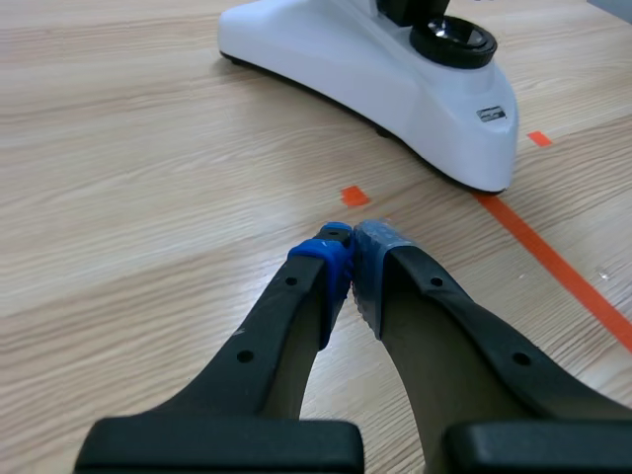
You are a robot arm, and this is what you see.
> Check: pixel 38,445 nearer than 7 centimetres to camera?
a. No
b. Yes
a.
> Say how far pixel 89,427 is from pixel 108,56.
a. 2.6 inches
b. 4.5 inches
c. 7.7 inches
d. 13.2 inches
d.
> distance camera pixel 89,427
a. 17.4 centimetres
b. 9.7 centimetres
a.
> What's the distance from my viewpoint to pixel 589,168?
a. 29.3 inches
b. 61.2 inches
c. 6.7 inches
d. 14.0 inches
d.
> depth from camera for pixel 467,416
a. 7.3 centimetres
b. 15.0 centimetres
a.
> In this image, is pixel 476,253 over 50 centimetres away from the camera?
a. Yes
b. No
b.
